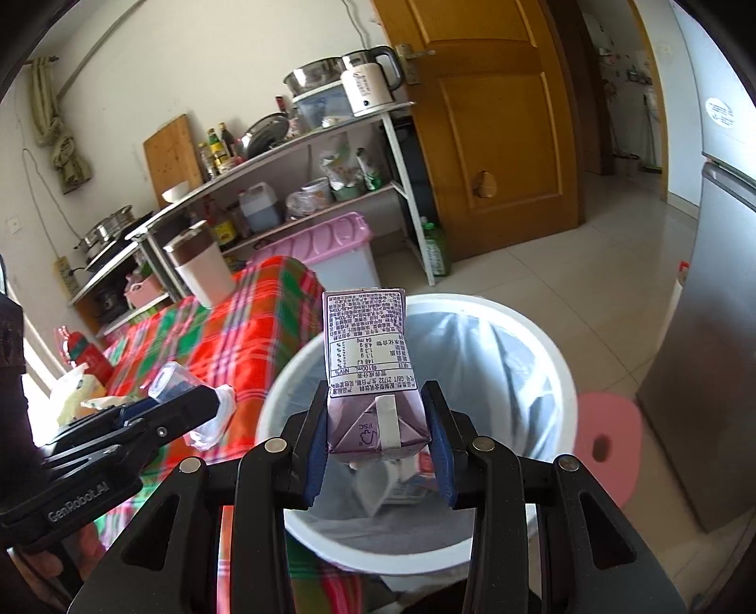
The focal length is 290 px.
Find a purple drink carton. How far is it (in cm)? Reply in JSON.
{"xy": [369, 359], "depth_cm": 10.7}
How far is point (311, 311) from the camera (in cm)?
50.5
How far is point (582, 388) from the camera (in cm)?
63.3
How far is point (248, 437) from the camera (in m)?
0.21
